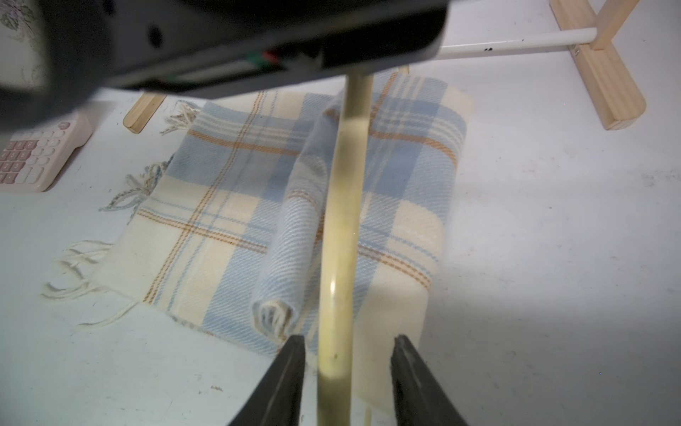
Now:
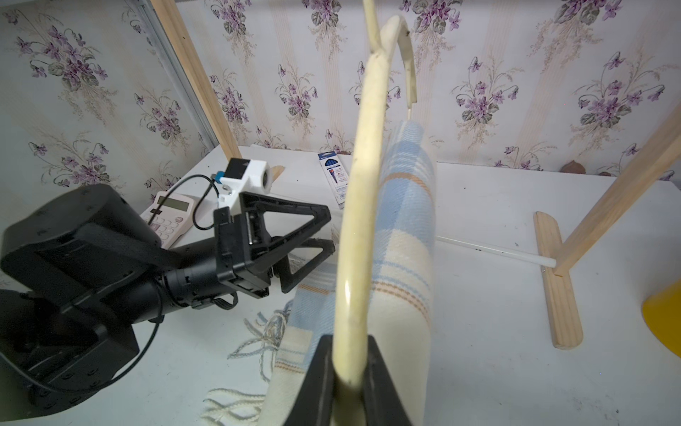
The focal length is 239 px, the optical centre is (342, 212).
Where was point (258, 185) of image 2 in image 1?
out of view
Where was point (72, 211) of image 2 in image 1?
moved
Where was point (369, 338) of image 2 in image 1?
moved
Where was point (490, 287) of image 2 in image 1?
[510, 89]
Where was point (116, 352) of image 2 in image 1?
moved
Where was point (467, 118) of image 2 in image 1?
out of view
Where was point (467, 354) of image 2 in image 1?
[496, 167]
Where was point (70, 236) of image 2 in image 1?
moved
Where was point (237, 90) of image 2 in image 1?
out of view
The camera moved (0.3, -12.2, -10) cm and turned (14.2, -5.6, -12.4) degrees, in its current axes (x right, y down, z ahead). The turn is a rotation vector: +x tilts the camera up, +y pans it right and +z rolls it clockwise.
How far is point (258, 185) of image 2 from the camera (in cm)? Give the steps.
Match in image 1: out of view, so can't triangulate
Depth ~ 27.4 cm
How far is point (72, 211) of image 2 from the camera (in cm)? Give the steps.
Match in image 1: it moved, so can't triangulate
Depth ~ 16.7 cm
